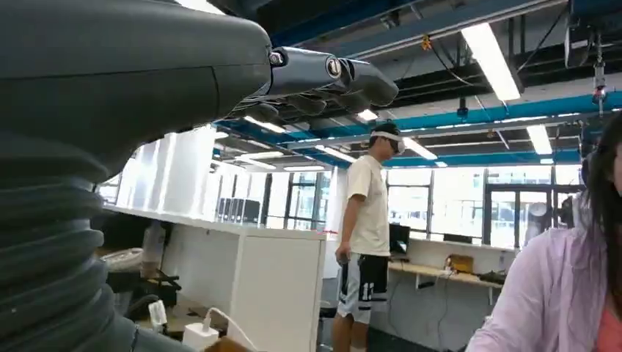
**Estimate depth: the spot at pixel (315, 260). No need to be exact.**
63 cm

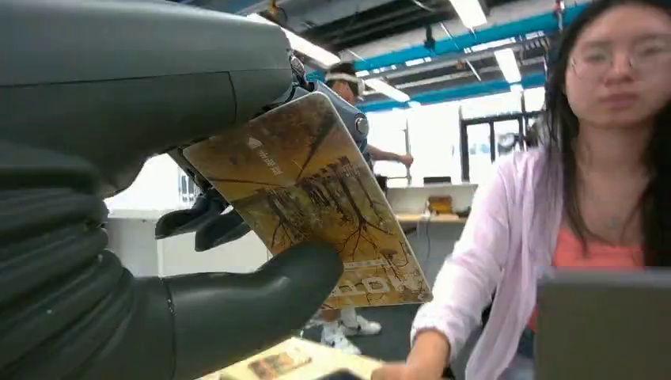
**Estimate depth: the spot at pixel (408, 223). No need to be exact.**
266 cm

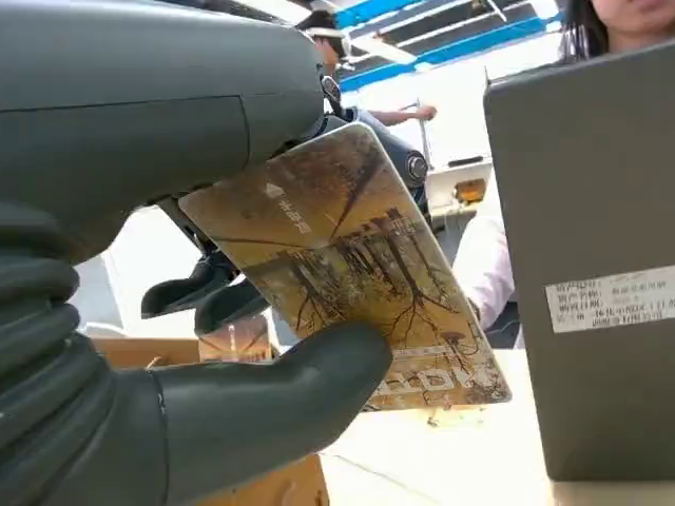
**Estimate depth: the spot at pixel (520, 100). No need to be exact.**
17 cm

